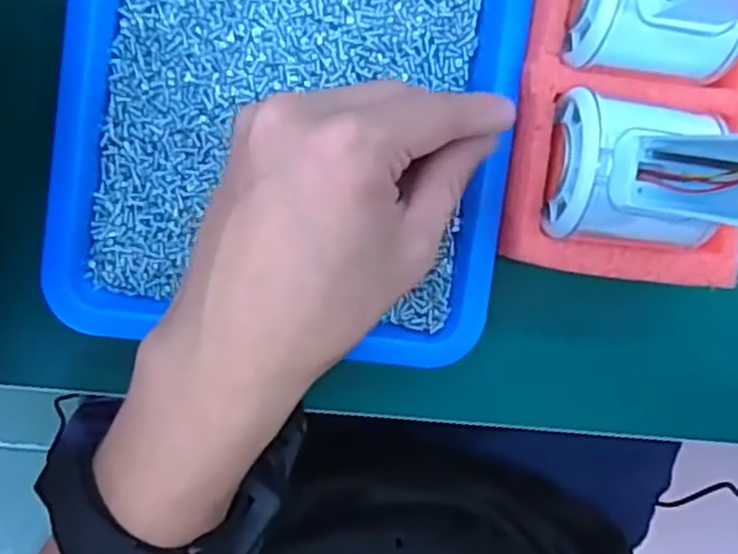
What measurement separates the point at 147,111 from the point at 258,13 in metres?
0.059

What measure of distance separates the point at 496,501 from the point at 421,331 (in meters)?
0.148

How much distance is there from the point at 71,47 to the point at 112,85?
0.022 meters

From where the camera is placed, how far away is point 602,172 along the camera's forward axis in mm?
254

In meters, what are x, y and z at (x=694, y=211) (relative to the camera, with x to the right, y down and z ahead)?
(0.111, -0.023, 0.252)

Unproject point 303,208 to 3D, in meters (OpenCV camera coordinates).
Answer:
(-0.018, -0.019, 0.196)

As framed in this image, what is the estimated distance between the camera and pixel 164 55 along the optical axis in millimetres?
283

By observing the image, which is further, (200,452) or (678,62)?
(678,62)

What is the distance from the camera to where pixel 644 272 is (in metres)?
0.287

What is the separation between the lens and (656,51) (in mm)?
261

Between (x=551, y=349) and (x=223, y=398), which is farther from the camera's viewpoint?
(x=551, y=349)

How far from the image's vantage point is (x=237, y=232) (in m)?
0.210

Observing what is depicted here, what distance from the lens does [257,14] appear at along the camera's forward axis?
0.286 metres

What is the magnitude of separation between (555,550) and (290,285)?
0.921 feet

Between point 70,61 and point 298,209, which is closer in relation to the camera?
point 298,209

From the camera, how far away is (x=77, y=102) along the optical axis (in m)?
0.269

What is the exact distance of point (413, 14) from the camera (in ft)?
0.969

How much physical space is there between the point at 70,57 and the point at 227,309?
12.5 cm

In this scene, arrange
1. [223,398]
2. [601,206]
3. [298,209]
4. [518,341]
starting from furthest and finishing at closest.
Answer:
1. [518,341]
2. [601,206]
3. [223,398]
4. [298,209]

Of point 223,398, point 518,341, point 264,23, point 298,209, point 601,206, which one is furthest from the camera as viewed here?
point 518,341

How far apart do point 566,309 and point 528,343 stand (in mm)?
23

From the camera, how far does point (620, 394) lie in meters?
0.335

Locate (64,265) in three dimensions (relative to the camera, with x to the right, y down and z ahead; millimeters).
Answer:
(-117, -5, 280)
